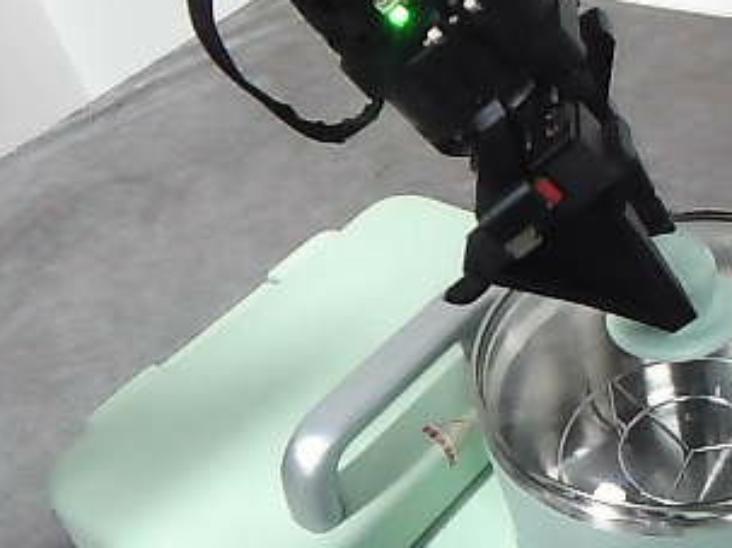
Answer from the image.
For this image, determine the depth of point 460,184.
770 mm.
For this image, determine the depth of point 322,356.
525 mm.
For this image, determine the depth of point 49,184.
923 mm.
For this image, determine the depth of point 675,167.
717 mm.
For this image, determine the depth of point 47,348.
744 mm.
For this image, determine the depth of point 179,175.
881 mm.
